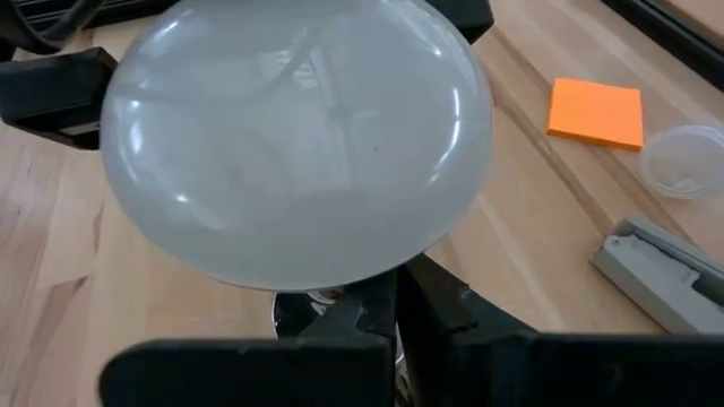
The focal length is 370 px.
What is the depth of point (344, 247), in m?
0.086
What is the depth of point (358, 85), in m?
0.093
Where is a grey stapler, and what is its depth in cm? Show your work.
Pixel: (664, 273)
Edges: (644, 310), (695, 247)
Span in the image = √((695 - 644)² + (310 - 247)²) = 81 px
True span ≈ 4.9 cm
Depth = focal length × true span / span in the image = 370 × 4.9 / 81 = 22.4 cm
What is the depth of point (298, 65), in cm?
9.4
